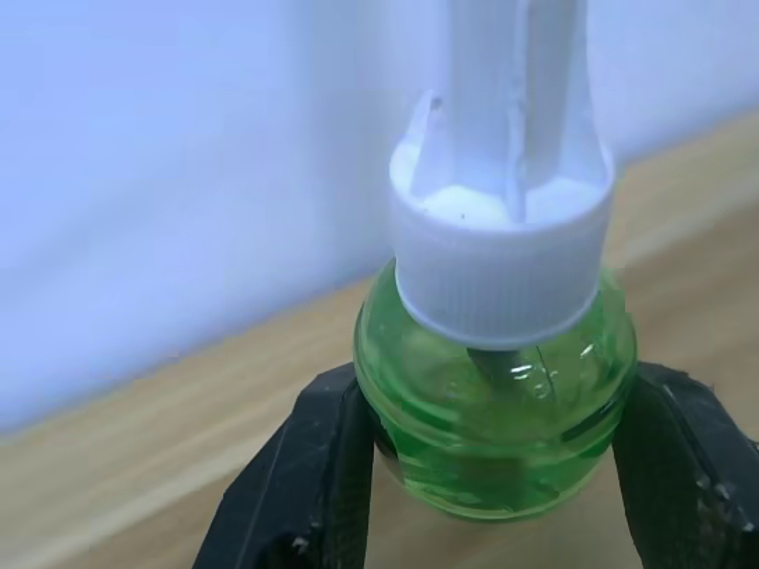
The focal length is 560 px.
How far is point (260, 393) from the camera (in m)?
0.164
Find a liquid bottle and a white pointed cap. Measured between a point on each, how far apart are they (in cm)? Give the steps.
Liquid bottle: at (494, 340), depth: about 6.5 cm
White pointed cap: at (504, 168), depth: about 5.6 cm
Difference in the image plane: about 1.8 cm
Depth difference = 6.5 - 5.6 = 0.9 cm
Total distance = sqrt(difference in the image plane^2 + depth difference^2) = sqrt(1.8^2 + 0.9^2) = 2.0 cm
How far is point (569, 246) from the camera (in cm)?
6.0
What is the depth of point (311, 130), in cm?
18.5
